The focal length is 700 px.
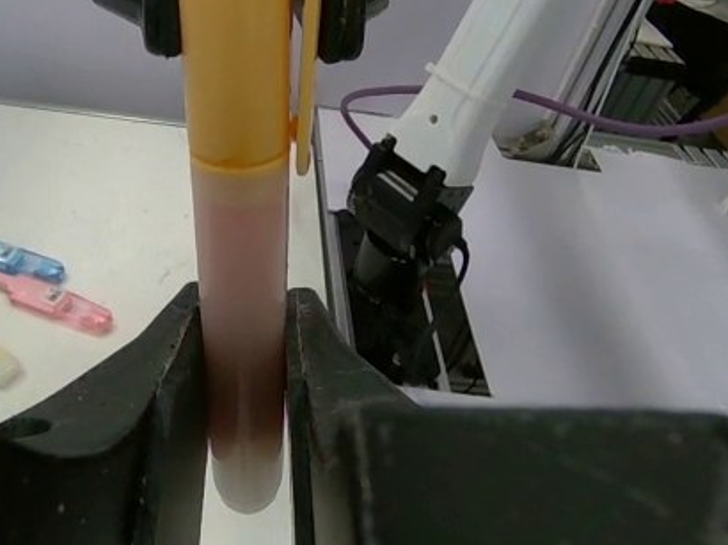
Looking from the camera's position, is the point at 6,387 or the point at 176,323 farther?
the point at 6,387

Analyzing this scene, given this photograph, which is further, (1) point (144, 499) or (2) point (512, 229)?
(2) point (512, 229)

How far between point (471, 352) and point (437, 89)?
0.780 feet

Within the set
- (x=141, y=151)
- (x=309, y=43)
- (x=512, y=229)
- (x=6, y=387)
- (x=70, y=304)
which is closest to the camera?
(x=309, y=43)

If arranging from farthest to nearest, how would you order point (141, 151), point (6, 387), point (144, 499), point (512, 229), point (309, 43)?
point (512, 229), point (141, 151), point (6, 387), point (309, 43), point (144, 499)

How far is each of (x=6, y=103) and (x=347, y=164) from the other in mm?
375

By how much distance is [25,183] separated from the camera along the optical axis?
2.030ft

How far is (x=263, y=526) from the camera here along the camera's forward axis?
45.6cm

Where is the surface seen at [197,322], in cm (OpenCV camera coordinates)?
(-2.8, 0.8, 11.7)

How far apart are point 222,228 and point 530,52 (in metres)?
0.427

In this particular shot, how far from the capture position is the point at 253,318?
111 mm

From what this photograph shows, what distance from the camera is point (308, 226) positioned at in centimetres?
68.2

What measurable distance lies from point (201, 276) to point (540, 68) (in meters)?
0.770

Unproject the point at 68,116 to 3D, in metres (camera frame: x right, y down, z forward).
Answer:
(-0.317, -0.167, 0.708)

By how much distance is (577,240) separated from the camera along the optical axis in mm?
780

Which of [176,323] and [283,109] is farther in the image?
[176,323]

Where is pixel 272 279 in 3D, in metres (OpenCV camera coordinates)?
(-0.014, 0.001, 0.108)

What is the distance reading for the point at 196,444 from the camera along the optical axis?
0.103 meters

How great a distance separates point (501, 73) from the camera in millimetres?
480

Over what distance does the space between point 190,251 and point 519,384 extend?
0.305 metres

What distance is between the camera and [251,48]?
0.083m

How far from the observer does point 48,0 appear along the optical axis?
2.233 ft

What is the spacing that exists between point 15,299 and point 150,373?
0.488m
